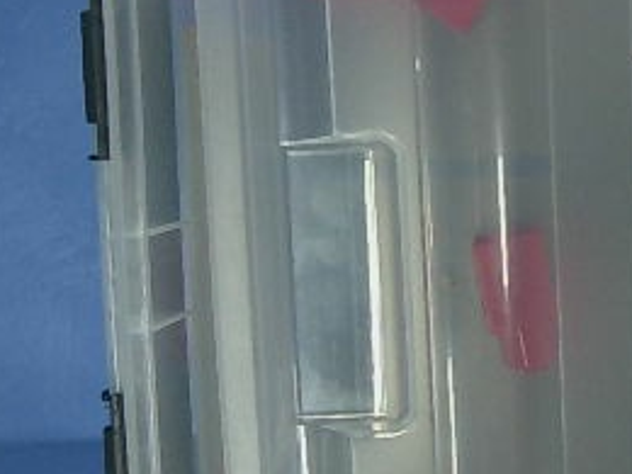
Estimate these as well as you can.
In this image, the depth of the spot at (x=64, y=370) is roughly 51.3 centimetres.
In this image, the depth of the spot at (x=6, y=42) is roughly 49.7 centimetres.
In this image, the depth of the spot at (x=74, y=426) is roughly 51.6 centimetres.
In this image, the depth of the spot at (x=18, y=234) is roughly 50.8 centimetres.
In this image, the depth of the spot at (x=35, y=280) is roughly 51.0 centimetres.
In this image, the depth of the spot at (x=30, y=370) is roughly 51.6 centimetres.
